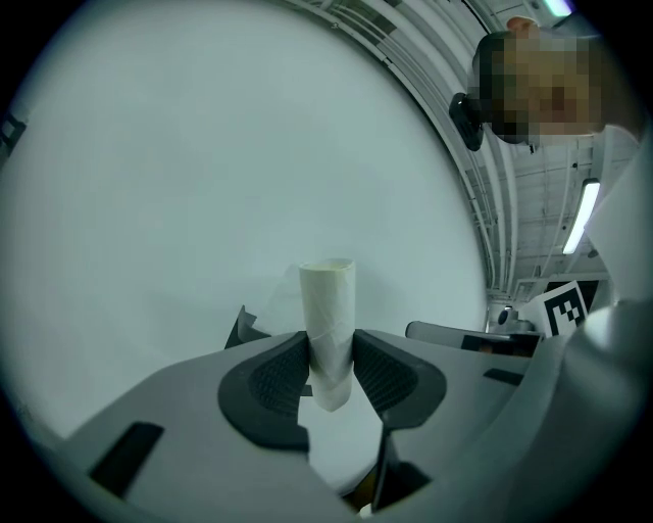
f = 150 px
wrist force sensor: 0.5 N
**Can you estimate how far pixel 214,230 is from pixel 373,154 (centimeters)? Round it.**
45cm

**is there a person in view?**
yes, at the upper right

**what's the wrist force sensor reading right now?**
0.5 N

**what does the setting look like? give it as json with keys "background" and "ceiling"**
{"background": "large plain white surface", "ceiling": "white with exposed pipes and bright lights"}

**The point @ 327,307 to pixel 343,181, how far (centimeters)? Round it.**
33cm

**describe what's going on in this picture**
a gripper with dark textured fingers is holding a pale, whitish cylinder in front of a big plain white surface. off to the right there's a person with a pixelated face, a black and white square marker, and a ceiling with pipes and lights.

